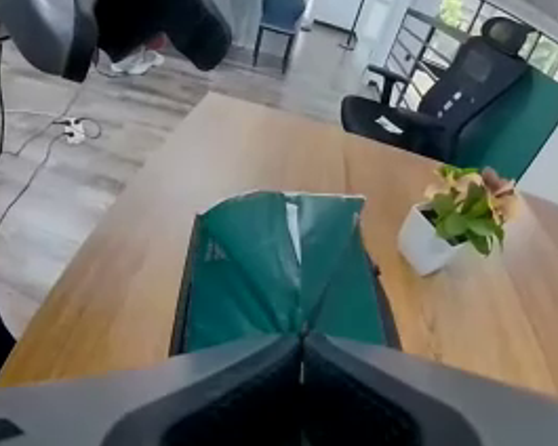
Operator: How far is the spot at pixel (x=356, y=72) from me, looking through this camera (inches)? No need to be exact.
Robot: About 144 inches
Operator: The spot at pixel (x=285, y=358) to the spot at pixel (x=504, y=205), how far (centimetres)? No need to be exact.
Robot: About 28 centimetres
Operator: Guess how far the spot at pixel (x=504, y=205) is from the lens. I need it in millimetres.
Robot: About 271 millimetres
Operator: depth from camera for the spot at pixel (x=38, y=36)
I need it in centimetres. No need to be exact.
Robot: About 7 centimetres
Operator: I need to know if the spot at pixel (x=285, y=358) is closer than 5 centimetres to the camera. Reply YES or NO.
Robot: NO
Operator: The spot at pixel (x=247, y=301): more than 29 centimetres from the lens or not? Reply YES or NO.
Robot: NO
